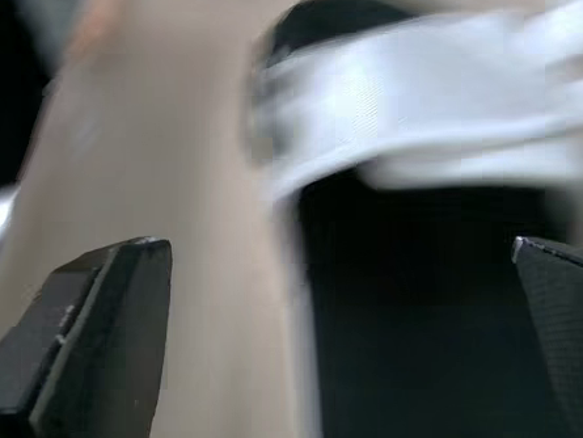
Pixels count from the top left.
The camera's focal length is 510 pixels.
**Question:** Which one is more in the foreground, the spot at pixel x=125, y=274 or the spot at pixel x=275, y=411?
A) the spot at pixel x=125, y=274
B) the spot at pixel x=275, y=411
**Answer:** A

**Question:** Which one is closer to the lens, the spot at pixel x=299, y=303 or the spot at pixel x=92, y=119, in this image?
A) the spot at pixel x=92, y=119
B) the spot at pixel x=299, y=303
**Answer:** B

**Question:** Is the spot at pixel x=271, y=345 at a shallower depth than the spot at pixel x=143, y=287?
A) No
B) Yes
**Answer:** A

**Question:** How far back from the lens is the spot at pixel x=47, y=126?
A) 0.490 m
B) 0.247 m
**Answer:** B

